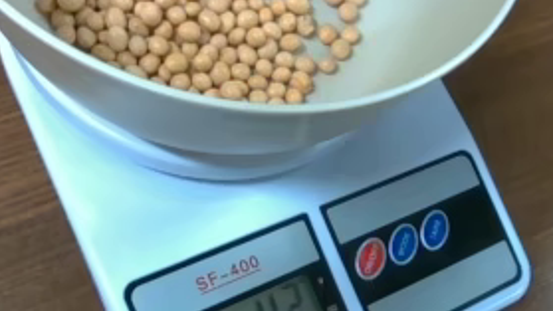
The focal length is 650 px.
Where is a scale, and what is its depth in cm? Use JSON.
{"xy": [284, 280], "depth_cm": 22.1}
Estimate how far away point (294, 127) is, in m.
0.156
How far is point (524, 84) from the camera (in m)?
0.297
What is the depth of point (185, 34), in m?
0.196
